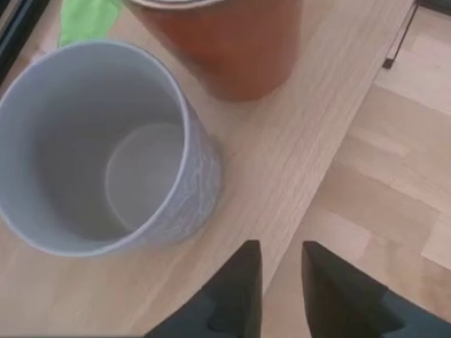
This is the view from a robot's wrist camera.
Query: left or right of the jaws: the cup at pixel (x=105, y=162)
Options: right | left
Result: left
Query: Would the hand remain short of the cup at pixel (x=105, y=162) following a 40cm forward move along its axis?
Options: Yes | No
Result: No
